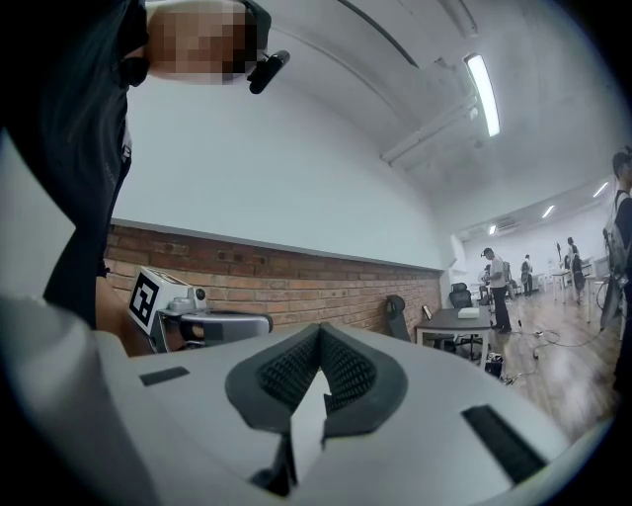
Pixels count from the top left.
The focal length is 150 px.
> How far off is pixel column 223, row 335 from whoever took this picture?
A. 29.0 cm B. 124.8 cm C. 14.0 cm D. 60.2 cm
C. 14.0 cm
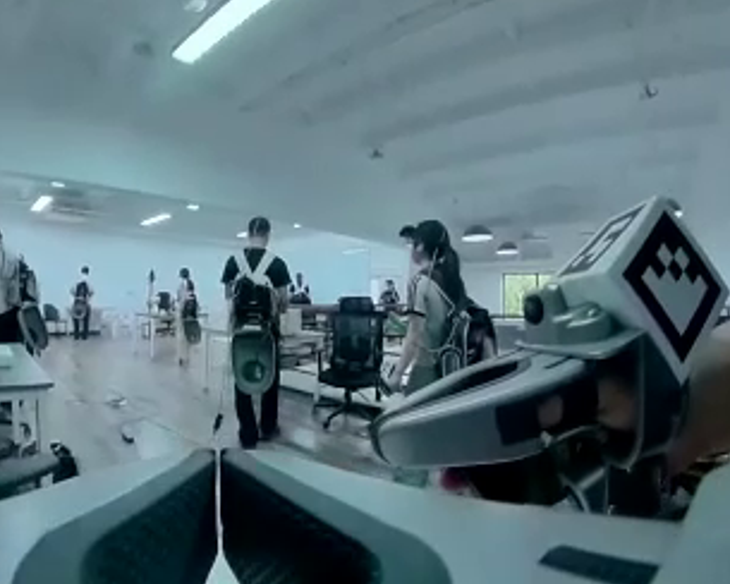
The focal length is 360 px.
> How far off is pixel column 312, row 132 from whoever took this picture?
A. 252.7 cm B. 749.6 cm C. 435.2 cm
C. 435.2 cm
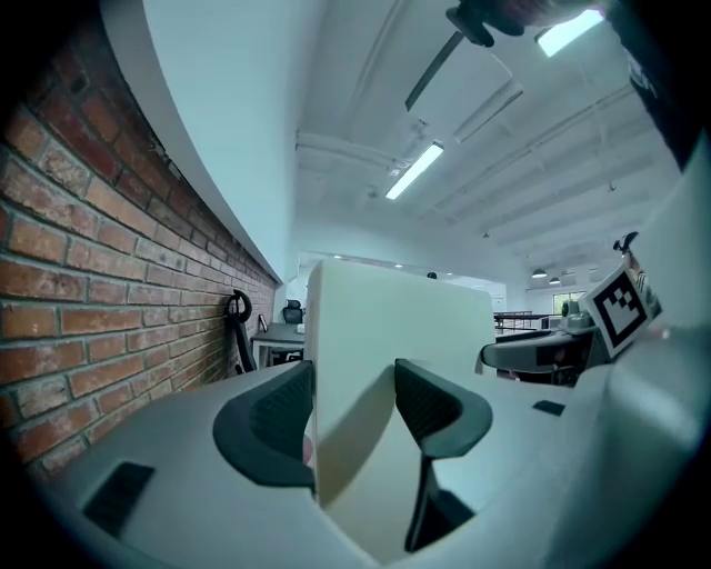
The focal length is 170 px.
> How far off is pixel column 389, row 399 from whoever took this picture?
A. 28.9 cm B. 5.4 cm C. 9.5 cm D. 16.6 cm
C. 9.5 cm
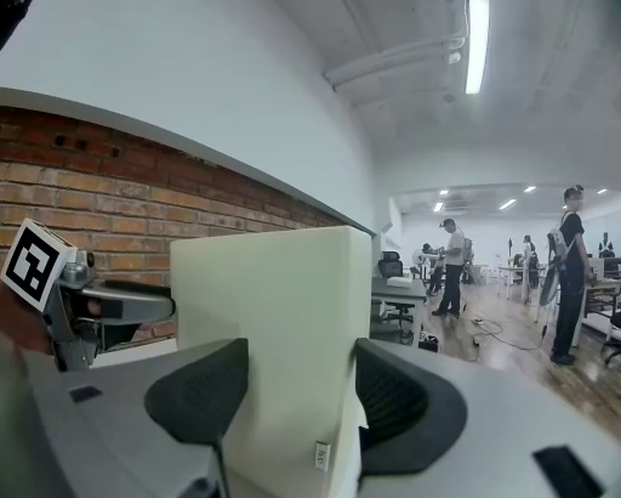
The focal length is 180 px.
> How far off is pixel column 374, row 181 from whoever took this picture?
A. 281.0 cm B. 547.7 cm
A. 281.0 cm
